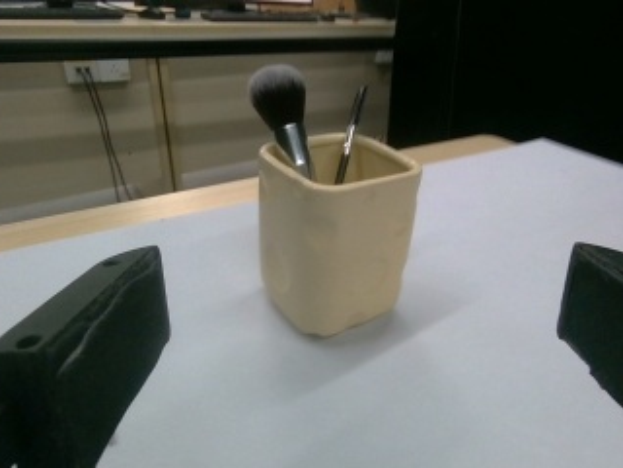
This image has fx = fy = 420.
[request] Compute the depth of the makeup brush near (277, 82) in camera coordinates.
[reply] 24.7 centimeters
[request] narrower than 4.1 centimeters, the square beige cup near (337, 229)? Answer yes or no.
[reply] No
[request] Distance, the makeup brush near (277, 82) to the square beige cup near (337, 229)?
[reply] 9.5 centimeters
